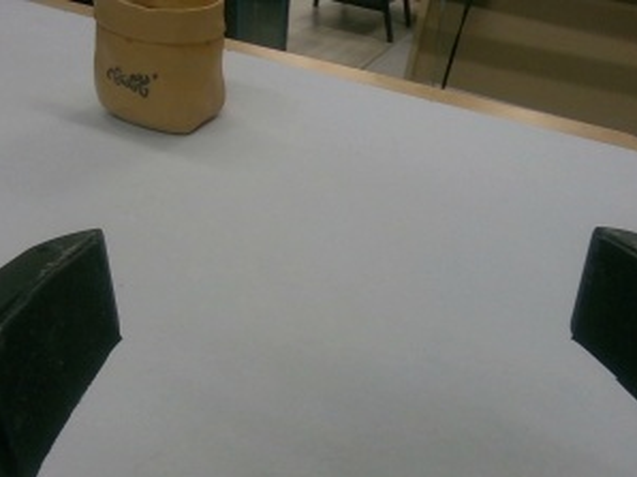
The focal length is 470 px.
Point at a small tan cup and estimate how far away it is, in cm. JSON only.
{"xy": [159, 37], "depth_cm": 26.9}
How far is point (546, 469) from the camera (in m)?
0.15
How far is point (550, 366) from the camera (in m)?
0.19
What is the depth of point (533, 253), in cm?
24.6
